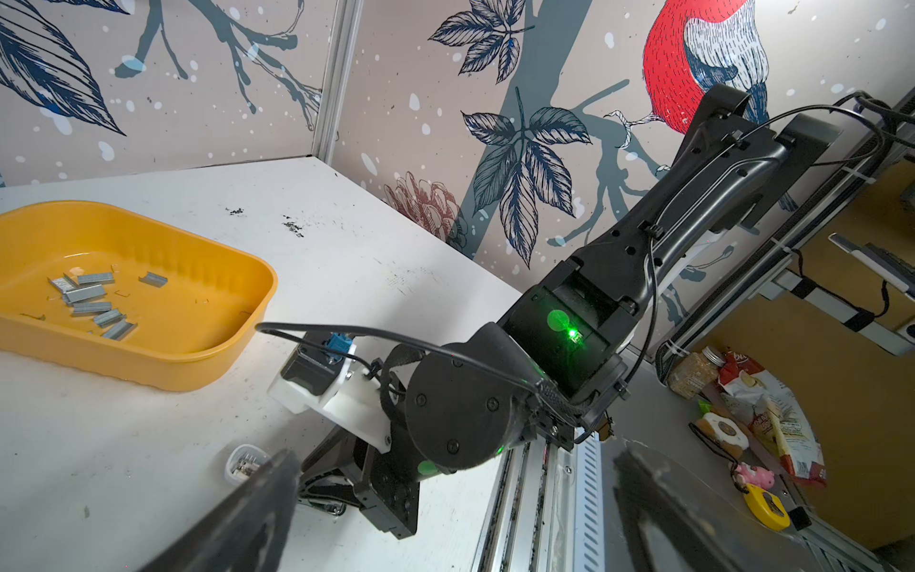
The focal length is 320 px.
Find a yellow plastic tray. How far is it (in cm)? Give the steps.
Location: (195, 318)
Edge pixels: (107, 375), (146, 217)
Size in the image = sqrt((146 - 107)^2 + (375 - 217)^2) = 163 px
Physical size ≈ 17.9 cm
Depth = focal length * physical size / size in the image = 320 * 17.9 / 163 = 35.1 cm
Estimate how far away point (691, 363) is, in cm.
69.7
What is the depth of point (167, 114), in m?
0.557
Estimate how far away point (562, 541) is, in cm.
36.7
